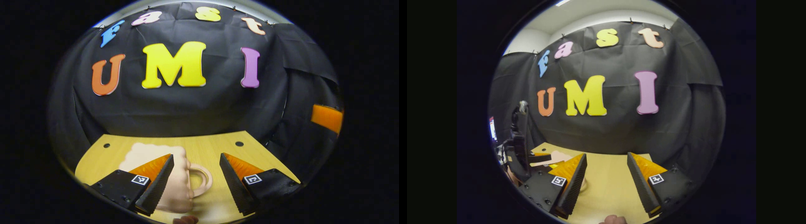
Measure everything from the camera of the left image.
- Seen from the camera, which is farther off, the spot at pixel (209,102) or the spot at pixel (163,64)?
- the spot at pixel (209,102)
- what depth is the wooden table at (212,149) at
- 458 millimetres
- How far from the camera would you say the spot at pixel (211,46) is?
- 411 millimetres
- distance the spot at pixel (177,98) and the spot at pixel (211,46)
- 374 millimetres
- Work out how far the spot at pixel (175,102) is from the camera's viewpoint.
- 491 millimetres
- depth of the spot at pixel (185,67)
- 436 millimetres
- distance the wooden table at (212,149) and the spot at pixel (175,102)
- 326 millimetres
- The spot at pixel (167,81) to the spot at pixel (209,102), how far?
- 249 millimetres
